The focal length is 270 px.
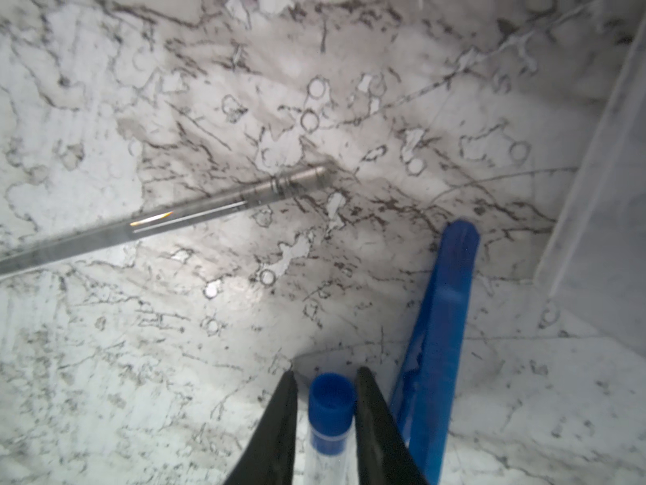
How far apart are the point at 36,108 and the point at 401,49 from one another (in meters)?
0.11

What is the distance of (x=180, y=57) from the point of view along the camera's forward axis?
0.07m

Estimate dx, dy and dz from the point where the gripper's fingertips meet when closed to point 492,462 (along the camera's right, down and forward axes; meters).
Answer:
(0.066, 0.030, 0.009)

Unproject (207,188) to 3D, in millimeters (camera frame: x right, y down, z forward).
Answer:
(-36, -16, 82)

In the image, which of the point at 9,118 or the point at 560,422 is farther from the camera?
the point at 560,422

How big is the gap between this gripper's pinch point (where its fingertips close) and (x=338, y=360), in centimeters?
1.1

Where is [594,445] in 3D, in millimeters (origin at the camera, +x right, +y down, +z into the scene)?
(98, 68, 101)

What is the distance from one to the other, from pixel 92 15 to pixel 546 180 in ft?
0.44

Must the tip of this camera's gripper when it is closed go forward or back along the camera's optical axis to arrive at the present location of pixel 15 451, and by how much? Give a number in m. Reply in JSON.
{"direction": "forward", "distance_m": 0.018}

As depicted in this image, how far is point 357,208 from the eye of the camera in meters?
0.08

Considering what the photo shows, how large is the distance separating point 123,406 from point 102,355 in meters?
0.02

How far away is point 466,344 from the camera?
0.09m

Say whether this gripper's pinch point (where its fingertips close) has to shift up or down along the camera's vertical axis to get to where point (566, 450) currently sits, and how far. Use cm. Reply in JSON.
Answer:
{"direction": "down", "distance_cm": 2.4}

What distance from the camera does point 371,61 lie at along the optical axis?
0.235ft

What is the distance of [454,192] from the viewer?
8.0 cm

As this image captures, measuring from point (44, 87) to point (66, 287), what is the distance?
2.34 inches

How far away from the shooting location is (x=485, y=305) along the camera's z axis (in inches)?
3.49

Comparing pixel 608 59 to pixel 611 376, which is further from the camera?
pixel 611 376

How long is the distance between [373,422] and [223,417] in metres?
0.06

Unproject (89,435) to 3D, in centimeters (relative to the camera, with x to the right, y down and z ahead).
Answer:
(-9.4, 7.2, 11.0)

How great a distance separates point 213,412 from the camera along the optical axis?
105 millimetres

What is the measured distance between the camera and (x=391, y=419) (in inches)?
2.85

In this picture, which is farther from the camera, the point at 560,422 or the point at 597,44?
the point at 560,422

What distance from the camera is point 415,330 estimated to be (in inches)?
3.58

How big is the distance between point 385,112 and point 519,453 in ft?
0.41
